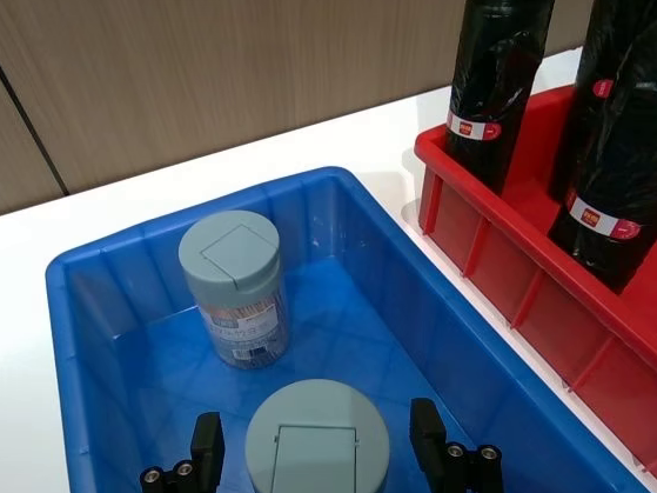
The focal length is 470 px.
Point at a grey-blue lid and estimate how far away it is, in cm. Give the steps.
Location: (228, 252)
Opposite edges: (180, 261), (279, 257)
Span in pixels = √((279 - 180)² + (261 - 257)²) = 99 px
Actual span ≈ 4.4 cm
Depth = focal length · actual span / span in pixels = 470 · 4.4 / 99 = 20.9 cm
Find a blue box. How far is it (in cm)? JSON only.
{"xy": [382, 327], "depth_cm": 27.5}
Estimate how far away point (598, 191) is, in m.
0.19
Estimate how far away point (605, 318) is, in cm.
20.0
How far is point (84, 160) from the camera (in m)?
0.38
